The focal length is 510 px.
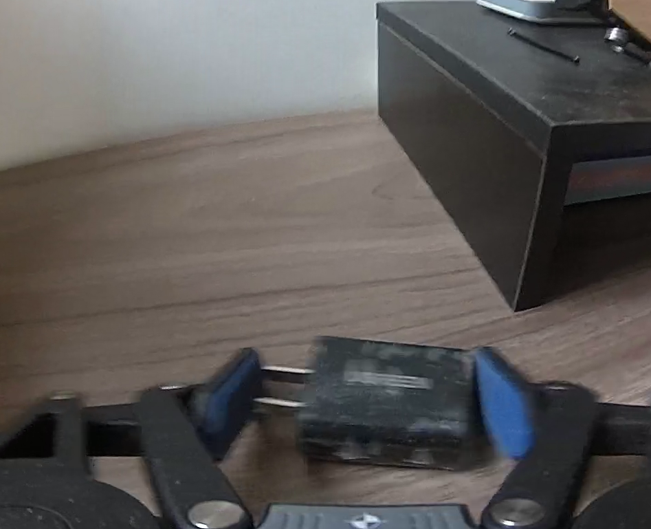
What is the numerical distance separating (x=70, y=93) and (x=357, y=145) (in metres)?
0.198

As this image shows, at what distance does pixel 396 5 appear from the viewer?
0.883 feet

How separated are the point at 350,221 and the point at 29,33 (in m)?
0.248

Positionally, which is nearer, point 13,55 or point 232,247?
point 232,247

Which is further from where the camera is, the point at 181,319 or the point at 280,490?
the point at 181,319

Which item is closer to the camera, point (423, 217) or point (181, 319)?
point (181, 319)

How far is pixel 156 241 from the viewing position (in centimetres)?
23.0

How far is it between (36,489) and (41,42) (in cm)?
31.3

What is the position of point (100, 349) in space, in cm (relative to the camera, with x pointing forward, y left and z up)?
(17.7, 8.5, -3.2)

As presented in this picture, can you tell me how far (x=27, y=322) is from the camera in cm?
18.9

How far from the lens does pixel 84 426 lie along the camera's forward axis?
0.084m

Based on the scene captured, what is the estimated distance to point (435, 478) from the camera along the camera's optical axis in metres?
0.131

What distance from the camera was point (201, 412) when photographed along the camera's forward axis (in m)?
0.102

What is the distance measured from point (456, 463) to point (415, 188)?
0.515ft

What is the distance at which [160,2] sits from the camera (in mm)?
280

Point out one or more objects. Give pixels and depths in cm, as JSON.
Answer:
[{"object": "bench", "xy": [166, 221], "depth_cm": 24.2}, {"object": "small black charger plug", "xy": [384, 411], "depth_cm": 12.4}]

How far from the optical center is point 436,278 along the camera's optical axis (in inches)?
7.82

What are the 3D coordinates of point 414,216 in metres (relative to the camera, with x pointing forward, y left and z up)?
(0.234, -0.041, 0.022)
